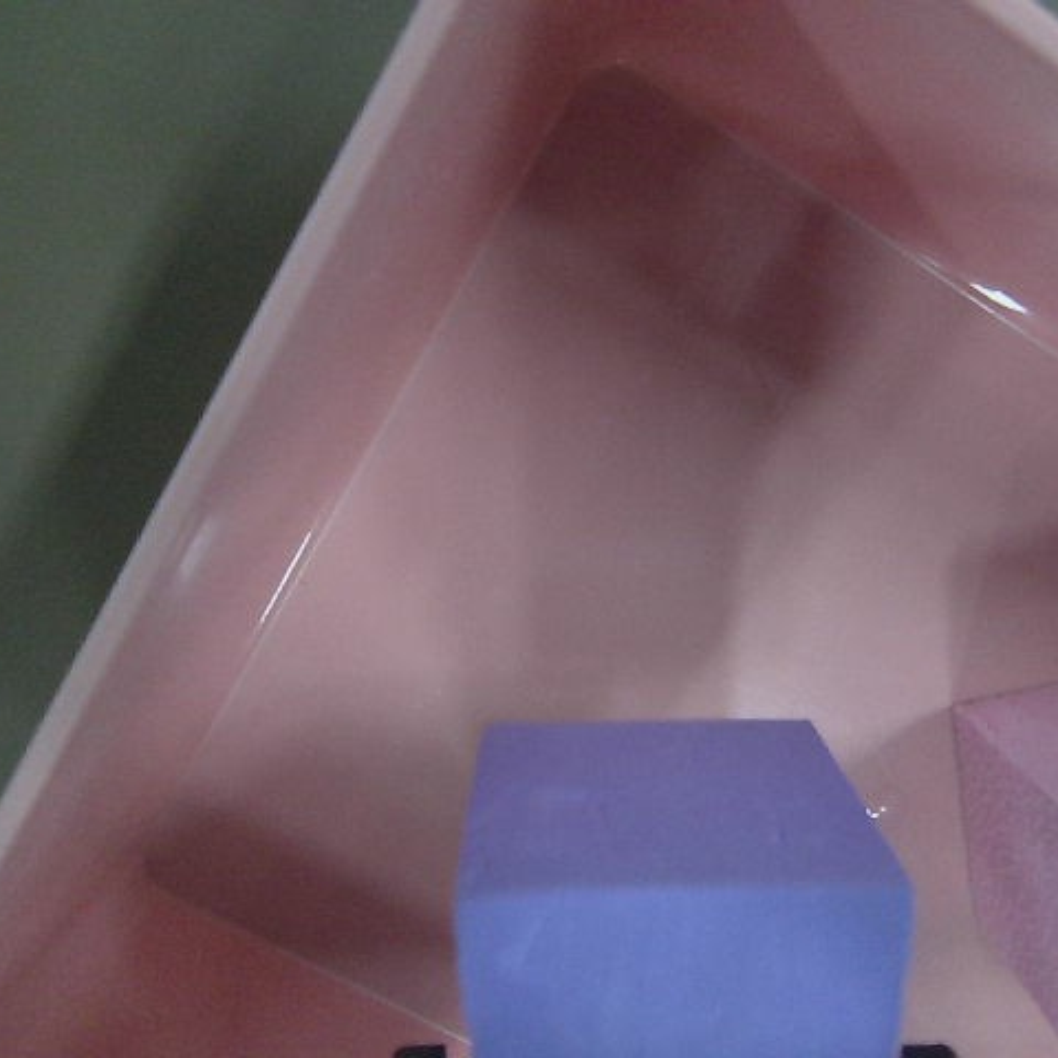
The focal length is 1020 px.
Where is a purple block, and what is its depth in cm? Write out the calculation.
Pixel: (679, 887)
Opposite edges: (459, 889), (909, 889)
Size in the image = 909 - 459 = 450 px
True size ≈ 5.5 cm
Distance from the camera = focal length · true size / size in the image = 1020 · 5.5 / 450 = 12.5 cm
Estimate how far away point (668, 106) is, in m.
0.22
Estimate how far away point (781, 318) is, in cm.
22.9
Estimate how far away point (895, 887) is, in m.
0.12
